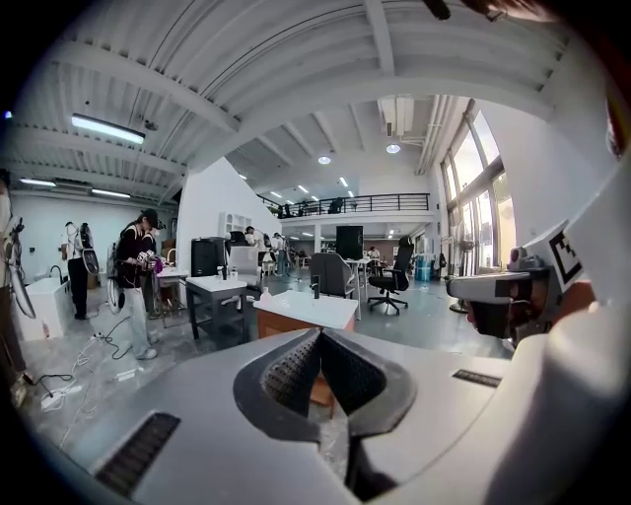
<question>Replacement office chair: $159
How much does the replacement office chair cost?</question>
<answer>$159</answer>
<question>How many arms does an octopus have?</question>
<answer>Eight</answer>
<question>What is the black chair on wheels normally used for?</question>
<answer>It is for sitting on, usually while working at a desk.</answer>
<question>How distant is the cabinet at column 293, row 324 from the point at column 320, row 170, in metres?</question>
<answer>Roughly 8.01 metres</answer>
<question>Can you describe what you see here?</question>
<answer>A fisheye view past a gripper's dark, textured jaws shows a large white-walled workshop with people standing at the left, tables, office chairs, tall windows and a railed upper level.</answer>
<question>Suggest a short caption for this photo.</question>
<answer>Gripper view of a busy, bright workshop</answer>
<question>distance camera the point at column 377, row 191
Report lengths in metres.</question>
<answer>Roughly 6.31 metres</answer>
